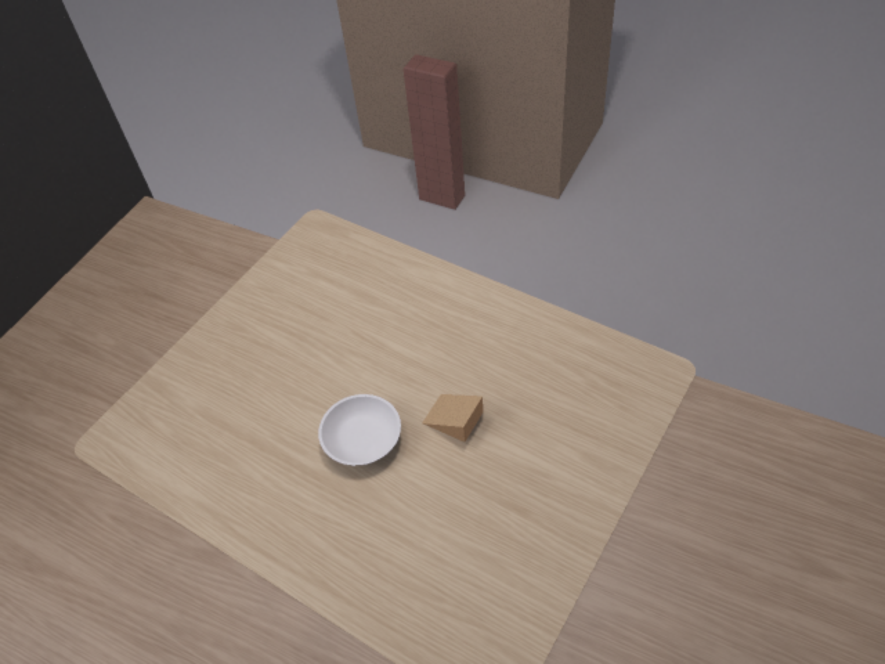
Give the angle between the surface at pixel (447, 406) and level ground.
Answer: 30 degrees
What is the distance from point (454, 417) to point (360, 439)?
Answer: 4 in
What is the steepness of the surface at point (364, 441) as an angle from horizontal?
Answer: 0 degrees
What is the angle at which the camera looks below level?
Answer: 51 degrees
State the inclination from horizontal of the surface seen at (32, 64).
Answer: 90 degrees
